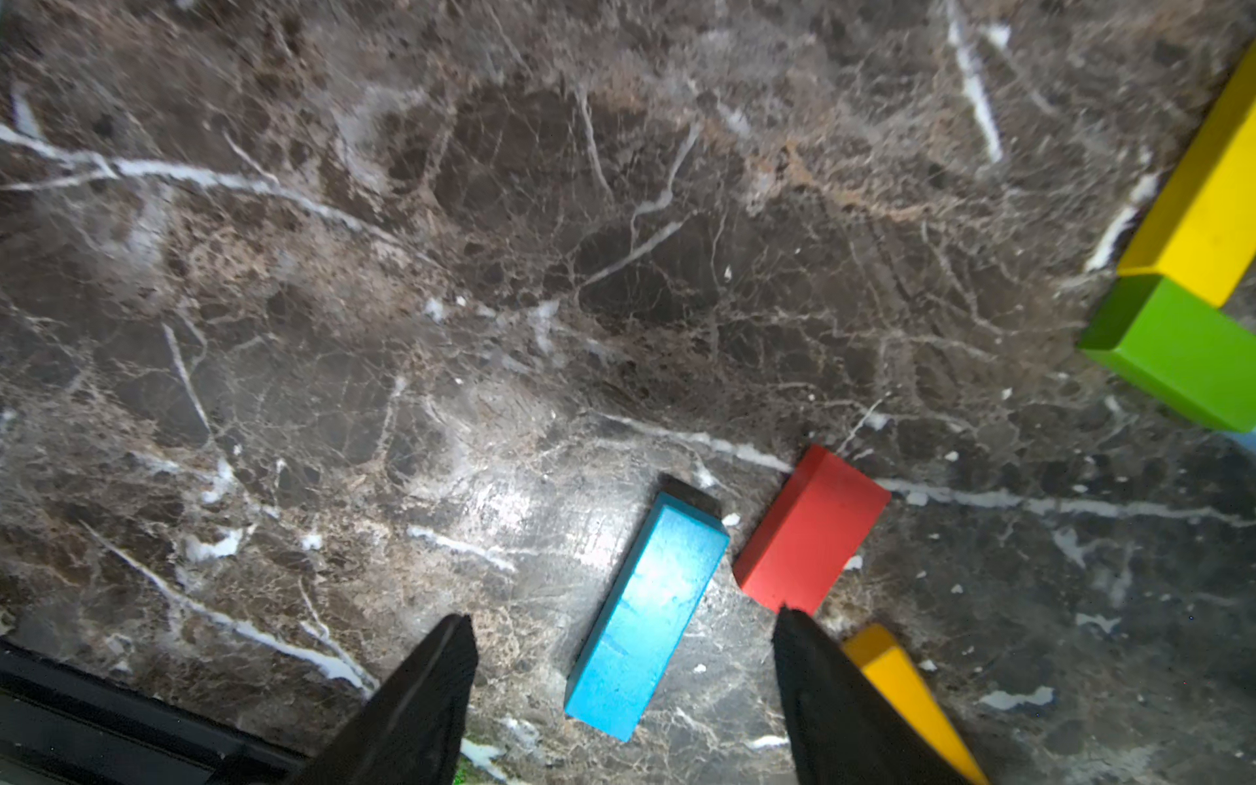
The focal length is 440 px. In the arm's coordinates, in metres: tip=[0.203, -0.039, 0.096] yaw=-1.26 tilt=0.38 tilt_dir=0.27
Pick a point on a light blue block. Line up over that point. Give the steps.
Light blue block: pixel (678, 549)
Where the gripper would land: (614, 493)
Offset right in the image ≈ 0.024 m
Offset up in the image ≈ -0.016 m
Image right, in the arm's axes = (cos(yaw), sin(yaw)) = (cos(-1.26), sin(-1.26)) = (0.306, -0.952)
Image up, in the arm's axes = (-sin(yaw), cos(yaw)) = (0.952, 0.306)
Move = offset right × image right + offset up × image up = 0.024 × (0.306, -0.952) + (-0.016) × (0.952, 0.306) = (-0.008, -0.028) m
Goal = tip + move = (0.203, -0.039) + (-0.008, -0.028) = (0.195, -0.067) m
Distance to move = √((-0.008)² + (-0.028)²) = 0.029 m
Lined up already (within 0.02 m)? 0.029 ≥ 0.02, so no
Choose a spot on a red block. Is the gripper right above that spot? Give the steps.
Red block: pixel (813, 530)
Where the gripper would land: (614, 493)
Offset right in the image ≈ 0.075 m
Offset up in the image ≈ -0.008 m
Image right, in the arm's axes = (cos(yaw), sin(yaw)) = (cos(-1.26), sin(-1.26)) = (0.306, -0.952)
Image up, in the arm's axes = (-sin(yaw), cos(yaw)) = (0.952, 0.306)
Move = offset right × image right + offset up × image up = 0.075 × (0.306, -0.952) + (-0.008) × (0.952, 0.306) = (0.015, -0.074) m
Goal = tip + move = (0.203, -0.039) + (0.015, -0.074) = (0.218, -0.113) m
Distance to move = √(0.015² + (-0.074)²) = 0.076 m
Lined up (within 0.02 m)? 0.076 ≥ 0.02, so no
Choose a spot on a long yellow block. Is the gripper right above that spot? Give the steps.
Long yellow block: pixel (874, 649)
Where the gripper would land: (614, 493)
Offset right in the image ≈ 0.106 m
Offset up in the image ≈ -0.060 m
Image right, in the arm's axes = (cos(yaw), sin(yaw)) = (cos(-1.26), sin(-1.26)) = (0.306, -0.952)
Image up, in the arm's axes = (-sin(yaw), cos(yaw)) = (0.952, 0.306)
Move = offset right × image right + offset up × image up = 0.106 × (0.306, -0.952) + (-0.060) × (0.952, 0.306) = (-0.025, -0.119) m
Goal = tip + move = (0.203, -0.039) + (-0.025, -0.119) = (0.178, -0.158) m
Distance to move = √((-0.025)² + (-0.119)²) = 0.122 m
Lined up (within 0.02 m)? 0.122 ≥ 0.02, so no
